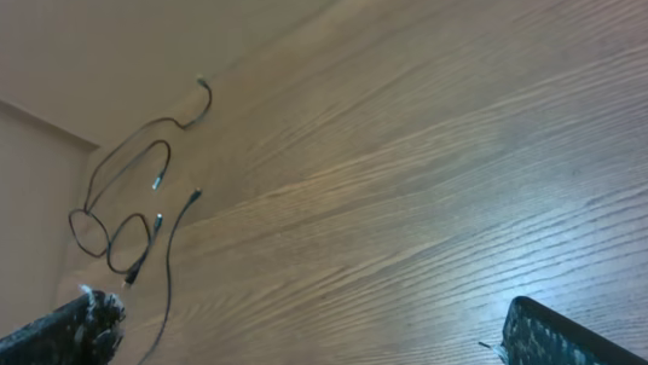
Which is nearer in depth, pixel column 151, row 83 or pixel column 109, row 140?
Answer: Pixel column 151, row 83
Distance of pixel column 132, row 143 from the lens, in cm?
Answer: 104.3 cm
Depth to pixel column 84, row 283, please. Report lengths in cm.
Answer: 92.1 cm
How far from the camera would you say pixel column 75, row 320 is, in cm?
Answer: 7.8 cm
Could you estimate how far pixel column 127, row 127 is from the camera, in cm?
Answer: 108.4 cm
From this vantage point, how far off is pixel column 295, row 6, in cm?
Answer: 79.7 cm
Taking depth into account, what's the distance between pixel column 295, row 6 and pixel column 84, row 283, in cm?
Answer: 80.1 cm
